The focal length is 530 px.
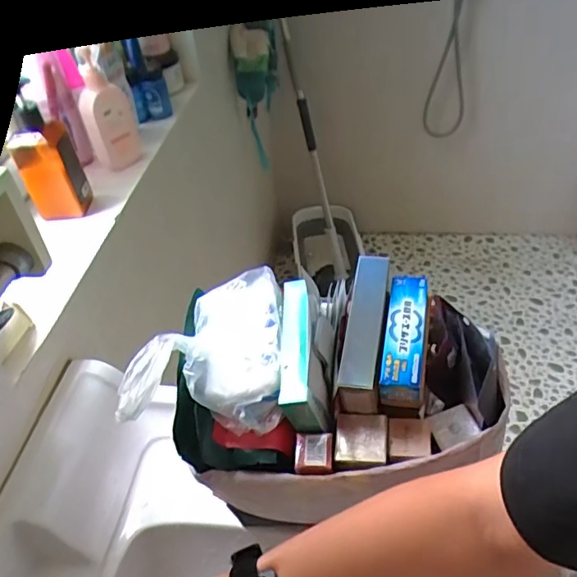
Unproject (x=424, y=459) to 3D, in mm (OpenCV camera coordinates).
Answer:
(106, 132, 409)

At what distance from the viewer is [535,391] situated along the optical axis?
5.563 ft

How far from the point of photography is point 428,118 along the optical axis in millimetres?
1602

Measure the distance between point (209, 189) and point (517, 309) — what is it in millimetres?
1164

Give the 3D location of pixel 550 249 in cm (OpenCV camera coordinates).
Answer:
(105.5, -15.7, 213.1)

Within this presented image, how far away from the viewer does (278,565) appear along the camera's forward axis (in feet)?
1.120

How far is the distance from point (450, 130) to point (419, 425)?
1456 mm

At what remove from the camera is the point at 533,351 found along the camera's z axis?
175.4cm

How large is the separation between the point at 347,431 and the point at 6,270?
0.297 metres

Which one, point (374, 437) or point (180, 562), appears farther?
point (180, 562)

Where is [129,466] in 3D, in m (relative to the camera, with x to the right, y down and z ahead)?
(-0.191, 0.214, 0.636)

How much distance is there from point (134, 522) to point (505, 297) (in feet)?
5.491

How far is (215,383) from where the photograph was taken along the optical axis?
43.1 cm

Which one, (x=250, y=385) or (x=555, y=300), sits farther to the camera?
(x=555, y=300)

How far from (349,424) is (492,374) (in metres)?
0.123

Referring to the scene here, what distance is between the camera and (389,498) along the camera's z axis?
1.107ft

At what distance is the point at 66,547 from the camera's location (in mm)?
551

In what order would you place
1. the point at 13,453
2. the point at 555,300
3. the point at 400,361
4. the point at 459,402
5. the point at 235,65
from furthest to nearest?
the point at 555,300
the point at 235,65
the point at 13,453
the point at 459,402
the point at 400,361

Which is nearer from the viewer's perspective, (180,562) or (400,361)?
(400,361)

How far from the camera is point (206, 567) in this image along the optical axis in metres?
0.580

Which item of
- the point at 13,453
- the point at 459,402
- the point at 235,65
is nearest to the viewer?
the point at 459,402

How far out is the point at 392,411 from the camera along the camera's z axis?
44.4 centimetres

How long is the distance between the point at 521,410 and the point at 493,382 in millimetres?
1363
